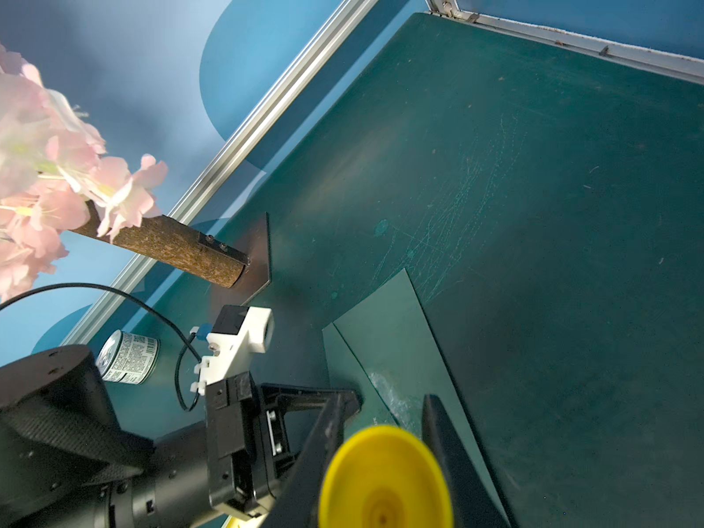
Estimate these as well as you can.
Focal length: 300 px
Prompt: Work out how much farther point <66, 296> lies from the camera than point <439, 53> does.
Response: About 300 millimeters

Prompt: Point <106, 447> vs point <561, 437>, which is nearer the lens?
Response: Point <561, 437>

Prompt: Need depth of point <206, 140> from the camera.
Response: About 580 millimeters

